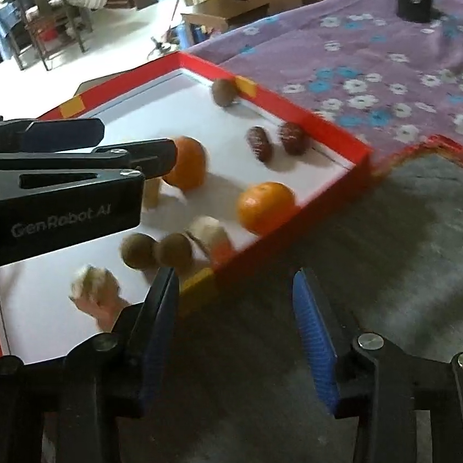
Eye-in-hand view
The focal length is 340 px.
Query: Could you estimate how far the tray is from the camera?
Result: 17.6 cm
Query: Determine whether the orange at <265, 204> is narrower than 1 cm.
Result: No
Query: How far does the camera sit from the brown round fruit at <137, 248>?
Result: 17.8 cm
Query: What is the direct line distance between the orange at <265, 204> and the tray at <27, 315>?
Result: 16.3 cm
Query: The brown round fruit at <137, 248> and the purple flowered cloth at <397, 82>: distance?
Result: 28.3 cm
